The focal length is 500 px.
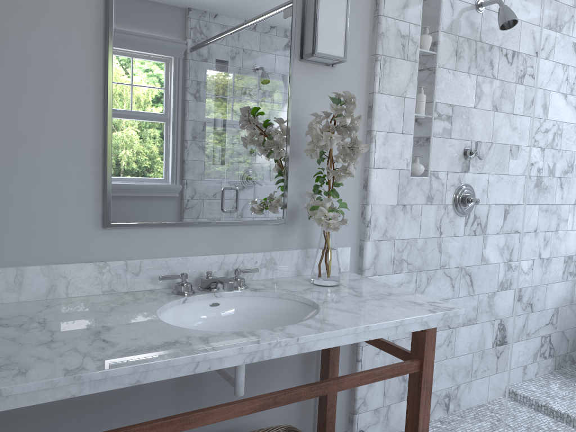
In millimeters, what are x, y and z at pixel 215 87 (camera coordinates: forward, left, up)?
(1776, 259, 458)

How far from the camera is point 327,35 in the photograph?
1930 millimetres

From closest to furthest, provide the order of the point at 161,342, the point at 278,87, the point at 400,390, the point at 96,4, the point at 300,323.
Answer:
1. the point at 161,342
2. the point at 300,323
3. the point at 96,4
4. the point at 278,87
5. the point at 400,390

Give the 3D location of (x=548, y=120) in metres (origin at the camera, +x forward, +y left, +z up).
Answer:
(4.92, -2.57, 0.95)

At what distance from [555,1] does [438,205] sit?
2.60 m

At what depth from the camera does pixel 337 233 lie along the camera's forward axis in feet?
7.14

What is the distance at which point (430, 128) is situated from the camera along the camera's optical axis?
5107 millimetres

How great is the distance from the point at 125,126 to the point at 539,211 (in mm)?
4163

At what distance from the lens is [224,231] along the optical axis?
188 centimetres

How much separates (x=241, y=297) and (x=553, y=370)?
3.69 meters

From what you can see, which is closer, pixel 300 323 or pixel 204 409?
pixel 204 409

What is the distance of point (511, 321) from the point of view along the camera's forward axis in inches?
170

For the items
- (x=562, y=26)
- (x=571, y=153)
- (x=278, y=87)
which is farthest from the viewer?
(x=562, y=26)

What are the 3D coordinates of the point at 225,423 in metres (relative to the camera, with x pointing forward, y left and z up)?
(1.98, 0.25, -0.83)

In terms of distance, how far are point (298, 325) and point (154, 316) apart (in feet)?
1.38

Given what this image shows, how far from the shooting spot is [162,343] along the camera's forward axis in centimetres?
124

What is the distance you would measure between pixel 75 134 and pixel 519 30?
16.6 feet

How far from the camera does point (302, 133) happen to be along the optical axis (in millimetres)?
2022

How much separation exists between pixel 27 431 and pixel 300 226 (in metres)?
1.19

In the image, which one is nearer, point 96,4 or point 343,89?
point 96,4

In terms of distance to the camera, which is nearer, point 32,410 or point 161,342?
point 161,342

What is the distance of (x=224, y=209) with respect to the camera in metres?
1.85

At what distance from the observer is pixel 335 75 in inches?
81.8
